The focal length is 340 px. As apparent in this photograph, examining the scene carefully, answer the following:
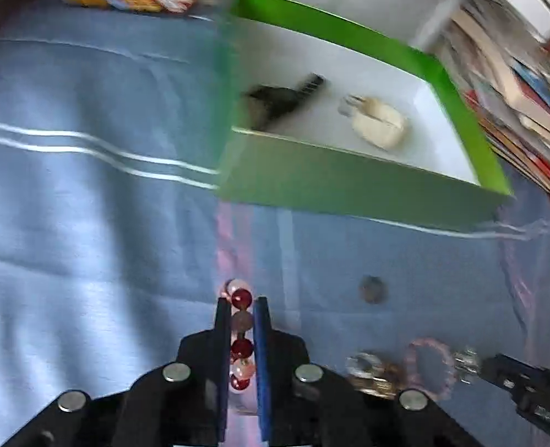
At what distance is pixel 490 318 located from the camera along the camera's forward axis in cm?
28.9

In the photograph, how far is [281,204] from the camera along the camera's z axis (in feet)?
0.813

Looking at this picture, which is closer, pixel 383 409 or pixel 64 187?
pixel 383 409

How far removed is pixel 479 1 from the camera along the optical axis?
1.118 ft

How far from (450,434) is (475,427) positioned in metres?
0.264

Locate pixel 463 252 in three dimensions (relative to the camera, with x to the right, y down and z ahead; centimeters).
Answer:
(19.7, 3.0, 31.5)

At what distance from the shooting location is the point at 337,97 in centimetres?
34.5

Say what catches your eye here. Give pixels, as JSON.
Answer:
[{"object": "red-and-pink bead bracelet", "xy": [241, 337]}]

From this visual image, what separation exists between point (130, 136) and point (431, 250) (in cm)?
27.9

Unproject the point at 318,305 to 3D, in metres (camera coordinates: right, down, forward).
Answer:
(0.030, 0.056, 0.228)

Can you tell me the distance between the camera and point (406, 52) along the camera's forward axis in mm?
349

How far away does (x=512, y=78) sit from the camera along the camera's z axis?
316 millimetres

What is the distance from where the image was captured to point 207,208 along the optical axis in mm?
231

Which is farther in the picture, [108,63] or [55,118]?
[108,63]

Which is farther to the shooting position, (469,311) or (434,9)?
(434,9)

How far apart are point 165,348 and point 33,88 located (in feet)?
0.779

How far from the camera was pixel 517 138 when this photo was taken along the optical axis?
1.312 ft

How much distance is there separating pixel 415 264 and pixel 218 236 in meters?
0.174
